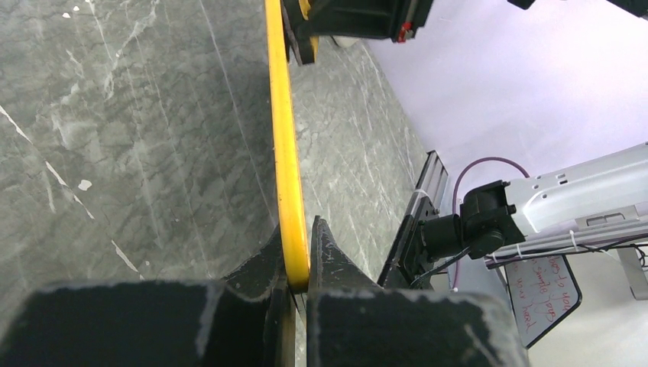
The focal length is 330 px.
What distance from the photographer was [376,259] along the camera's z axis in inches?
16.69

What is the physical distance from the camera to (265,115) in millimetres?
347

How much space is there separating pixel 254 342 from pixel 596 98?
755 mm

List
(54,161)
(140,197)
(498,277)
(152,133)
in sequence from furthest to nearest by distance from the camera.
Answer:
(498,277) > (152,133) > (140,197) > (54,161)

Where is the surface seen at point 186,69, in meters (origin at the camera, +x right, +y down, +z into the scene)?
(-0.119, -0.102, 0.287)

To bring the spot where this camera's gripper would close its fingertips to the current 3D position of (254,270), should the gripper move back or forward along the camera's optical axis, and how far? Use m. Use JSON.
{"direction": "back", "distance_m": 0.064}

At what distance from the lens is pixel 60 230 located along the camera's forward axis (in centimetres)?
18.2

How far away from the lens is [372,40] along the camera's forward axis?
670mm

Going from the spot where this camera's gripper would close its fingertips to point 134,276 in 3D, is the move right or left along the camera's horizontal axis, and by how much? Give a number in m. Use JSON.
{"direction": "left", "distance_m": 0.111}

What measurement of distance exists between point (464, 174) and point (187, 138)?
662 mm

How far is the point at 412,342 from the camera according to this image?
0.031 m

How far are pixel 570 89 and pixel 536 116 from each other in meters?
0.070

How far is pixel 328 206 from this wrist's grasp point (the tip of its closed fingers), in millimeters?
232

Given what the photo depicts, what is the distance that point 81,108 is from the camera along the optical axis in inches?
8.28

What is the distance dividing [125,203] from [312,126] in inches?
9.52

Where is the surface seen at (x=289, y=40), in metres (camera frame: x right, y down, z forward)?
(-0.029, -0.127, 0.287)

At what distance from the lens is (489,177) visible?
0.738 metres

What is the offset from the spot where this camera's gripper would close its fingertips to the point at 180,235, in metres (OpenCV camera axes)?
(-0.096, 0.018, 0.086)

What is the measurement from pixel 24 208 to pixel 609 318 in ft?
4.376

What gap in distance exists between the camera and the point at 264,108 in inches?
13.80

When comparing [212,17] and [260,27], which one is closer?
[212,17]

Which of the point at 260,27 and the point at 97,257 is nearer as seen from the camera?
the point at 97,257

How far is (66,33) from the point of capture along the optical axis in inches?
8.59

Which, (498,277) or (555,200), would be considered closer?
(555,200)

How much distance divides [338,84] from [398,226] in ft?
0.768

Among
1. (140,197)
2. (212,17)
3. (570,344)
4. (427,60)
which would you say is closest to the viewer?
(140,197)

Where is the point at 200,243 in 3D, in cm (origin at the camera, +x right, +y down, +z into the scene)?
(-9.1, 4.3, 24.5)
